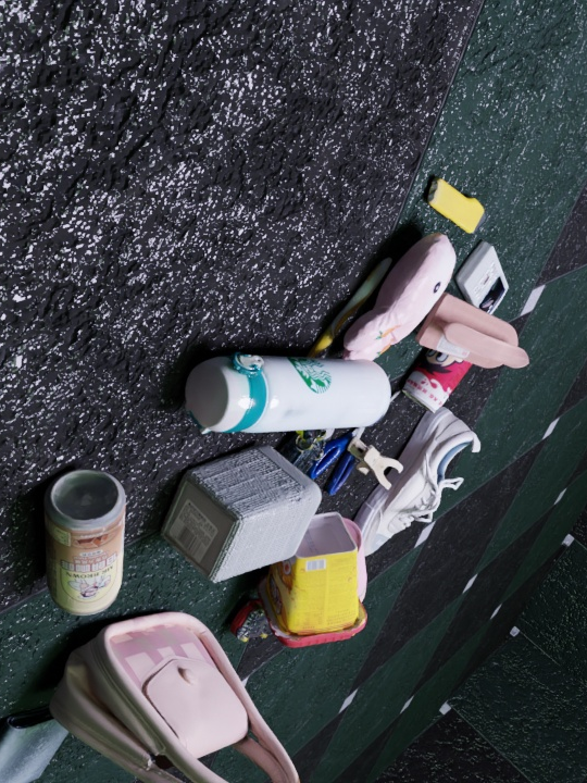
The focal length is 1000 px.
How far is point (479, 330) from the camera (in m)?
1.103
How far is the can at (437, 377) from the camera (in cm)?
121.3
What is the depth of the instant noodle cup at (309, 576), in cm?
116.0
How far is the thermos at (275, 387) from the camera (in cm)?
86.9
